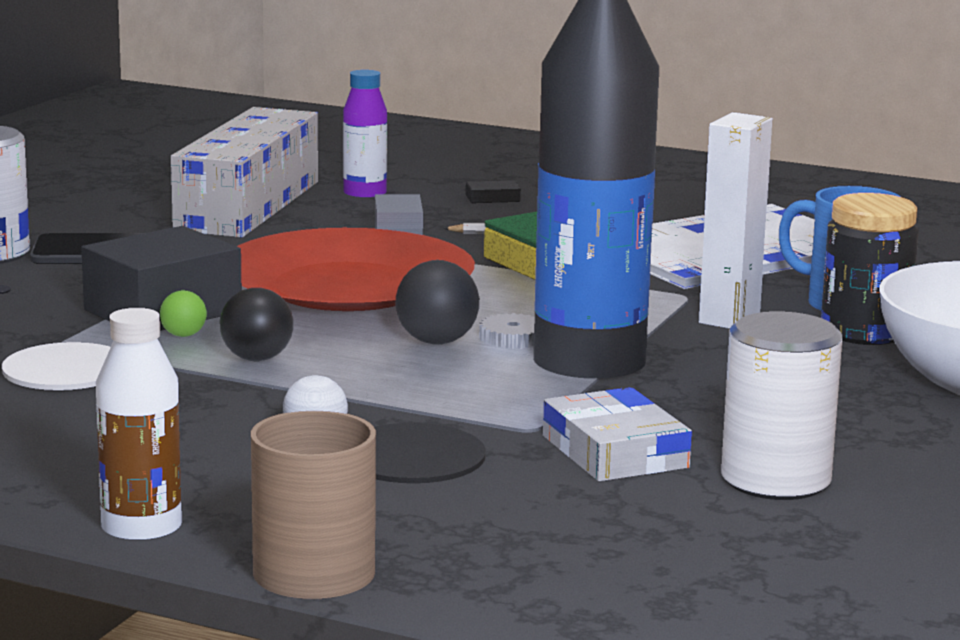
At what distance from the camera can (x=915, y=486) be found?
1459 millimetres

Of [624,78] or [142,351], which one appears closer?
[142,351]

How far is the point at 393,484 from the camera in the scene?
1.445 meters

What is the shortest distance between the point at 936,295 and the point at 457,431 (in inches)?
16.93

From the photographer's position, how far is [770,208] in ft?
6.837

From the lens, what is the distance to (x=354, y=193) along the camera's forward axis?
2133mm

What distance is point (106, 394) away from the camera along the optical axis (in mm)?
1329

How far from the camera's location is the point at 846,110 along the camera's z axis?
4376mm

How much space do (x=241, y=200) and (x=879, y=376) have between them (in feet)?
2.071

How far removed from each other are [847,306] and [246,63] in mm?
3667

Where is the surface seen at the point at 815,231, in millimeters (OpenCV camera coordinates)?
(282, -74, 1813)

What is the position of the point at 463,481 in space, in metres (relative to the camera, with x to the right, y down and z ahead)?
(-0.011, 0.109, 1.452)

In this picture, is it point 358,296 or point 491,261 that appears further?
point 491,261

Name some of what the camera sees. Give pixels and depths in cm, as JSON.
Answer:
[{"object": "mug", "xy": [313, 503], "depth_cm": 125.9}, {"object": "jar", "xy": [864, 261], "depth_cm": 170.8}]

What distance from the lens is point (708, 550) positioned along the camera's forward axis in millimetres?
1354

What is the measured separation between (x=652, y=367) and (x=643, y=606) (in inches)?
16.57

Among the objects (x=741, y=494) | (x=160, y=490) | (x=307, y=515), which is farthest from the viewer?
(x=741, y=494)

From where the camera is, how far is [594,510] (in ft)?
4.627
